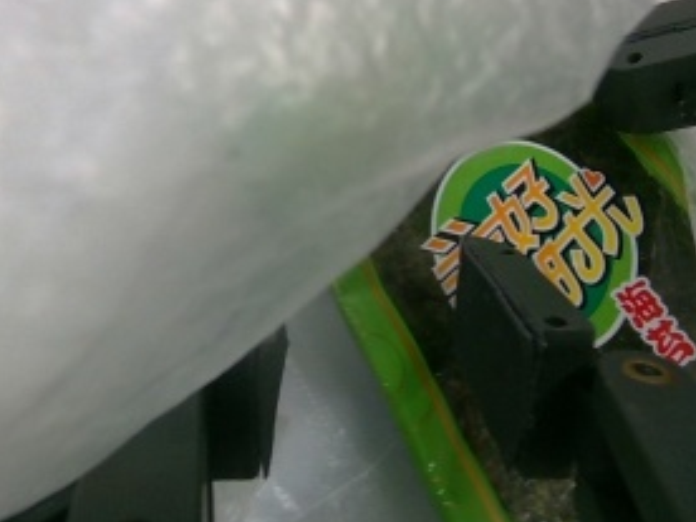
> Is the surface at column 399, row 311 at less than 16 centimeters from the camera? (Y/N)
Y
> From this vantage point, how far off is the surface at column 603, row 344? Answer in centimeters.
12.0 centimeters
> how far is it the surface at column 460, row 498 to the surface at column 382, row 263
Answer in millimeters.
45 millimeters
